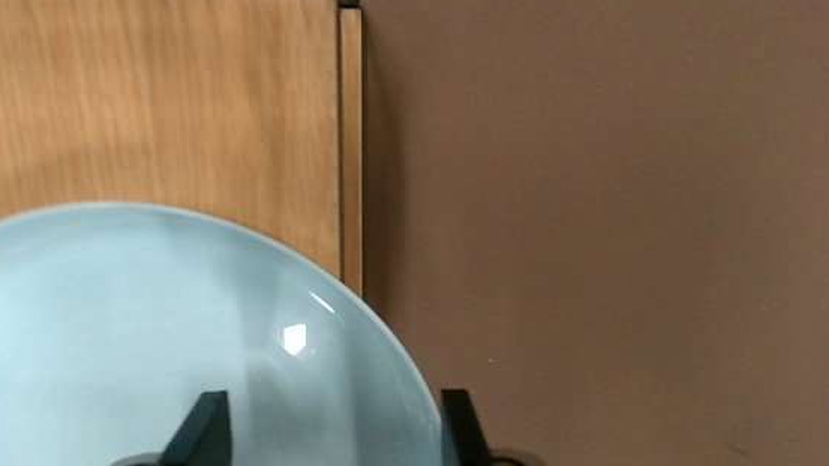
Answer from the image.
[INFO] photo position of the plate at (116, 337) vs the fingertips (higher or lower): higher
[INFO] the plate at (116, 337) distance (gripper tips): 2.9 inches
